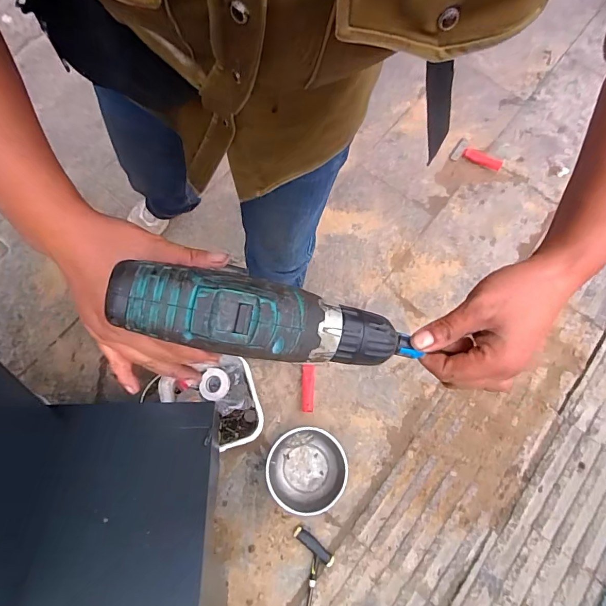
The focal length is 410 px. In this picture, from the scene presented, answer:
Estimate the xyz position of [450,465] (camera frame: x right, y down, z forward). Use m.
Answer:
(0.390, 0.435, 1.091)

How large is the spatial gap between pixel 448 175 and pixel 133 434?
1210mm

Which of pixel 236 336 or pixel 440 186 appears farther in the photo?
pixel 440 186

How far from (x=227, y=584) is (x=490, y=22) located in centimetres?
118.8

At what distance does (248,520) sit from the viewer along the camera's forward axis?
3.399ft

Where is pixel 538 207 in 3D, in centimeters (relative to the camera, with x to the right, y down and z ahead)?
(74.3, -29.8, 132.2)

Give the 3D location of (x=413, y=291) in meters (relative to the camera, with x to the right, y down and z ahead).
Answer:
(0.326, -0.031, 1.227)

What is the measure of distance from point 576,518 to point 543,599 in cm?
22.2

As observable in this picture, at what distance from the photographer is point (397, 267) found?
1.246m

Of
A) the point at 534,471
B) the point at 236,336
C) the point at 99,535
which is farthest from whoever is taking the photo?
the point at 534,471

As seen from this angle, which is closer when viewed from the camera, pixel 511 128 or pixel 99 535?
pixel 99 535

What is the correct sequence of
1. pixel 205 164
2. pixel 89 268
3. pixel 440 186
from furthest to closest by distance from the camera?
pixel 440 186
pixel 205 164
pixel 89 268

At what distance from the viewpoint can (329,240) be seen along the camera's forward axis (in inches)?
49.31

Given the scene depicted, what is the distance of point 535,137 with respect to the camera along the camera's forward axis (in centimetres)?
141.5

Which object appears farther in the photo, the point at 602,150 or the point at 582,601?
the point at 582,601

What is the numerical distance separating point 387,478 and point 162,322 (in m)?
1.012

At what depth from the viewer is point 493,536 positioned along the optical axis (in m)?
1.060

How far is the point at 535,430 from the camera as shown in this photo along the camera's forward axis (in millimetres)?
1129

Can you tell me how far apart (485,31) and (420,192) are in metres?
1.176

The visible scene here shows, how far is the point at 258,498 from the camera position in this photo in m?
1.051

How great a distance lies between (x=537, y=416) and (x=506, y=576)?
41.9 centimetres

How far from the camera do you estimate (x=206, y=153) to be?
0.503 meters

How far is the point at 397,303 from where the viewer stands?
47.94 inches
